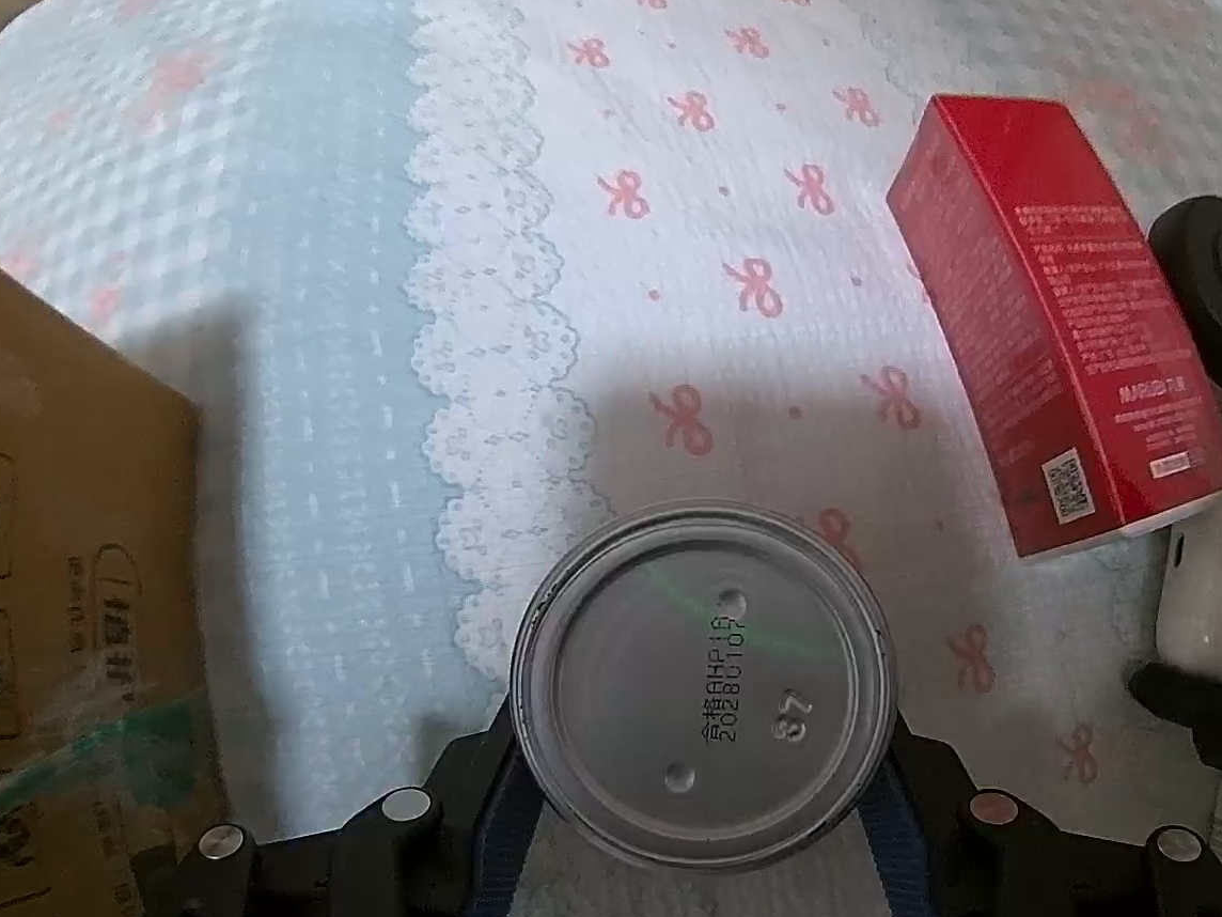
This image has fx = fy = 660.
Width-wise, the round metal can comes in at 5.2 centimeters.
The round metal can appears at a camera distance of 8.4 centimeters.
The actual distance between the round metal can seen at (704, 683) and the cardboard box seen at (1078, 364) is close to 8.1 centimeters.
